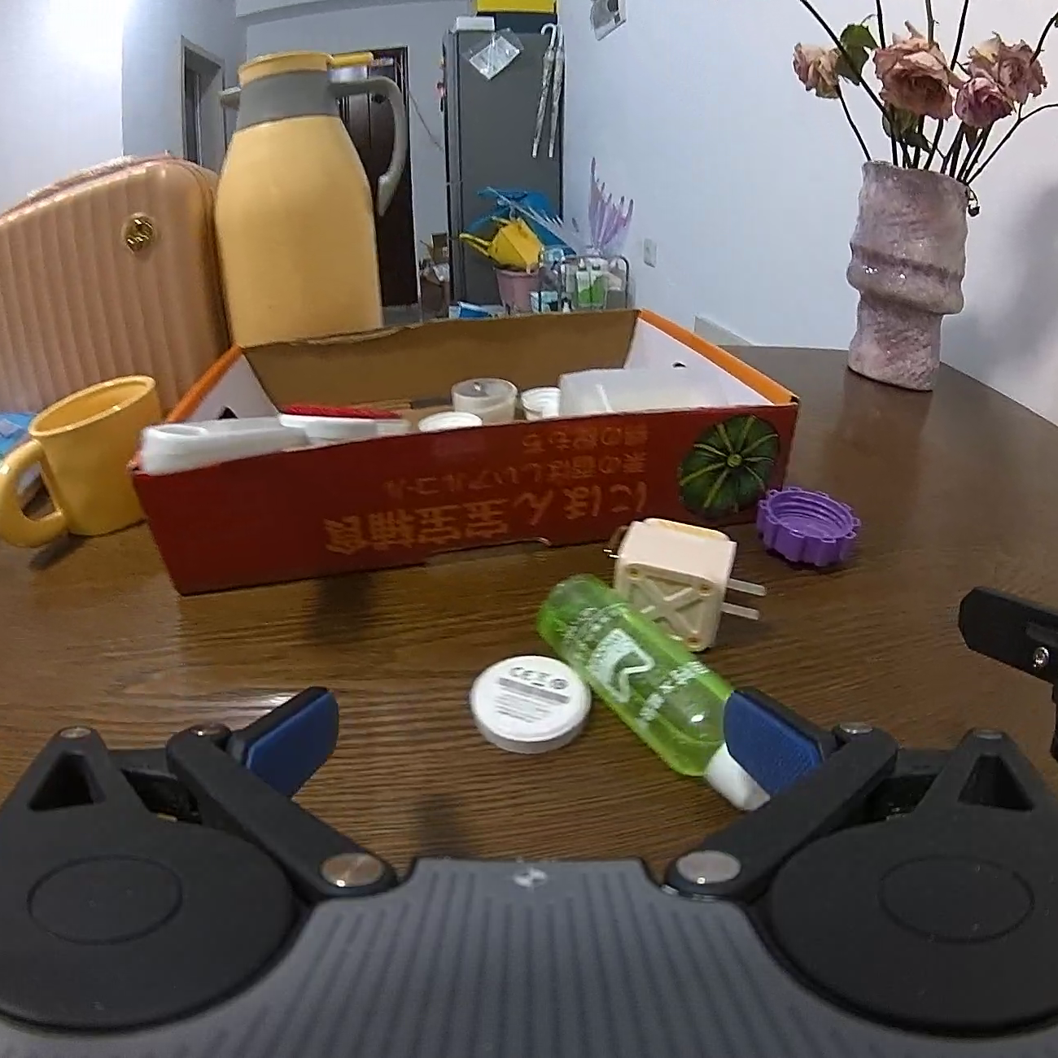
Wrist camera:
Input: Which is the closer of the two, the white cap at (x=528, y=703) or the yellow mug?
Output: white cap
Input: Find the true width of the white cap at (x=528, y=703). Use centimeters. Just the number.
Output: 4.1
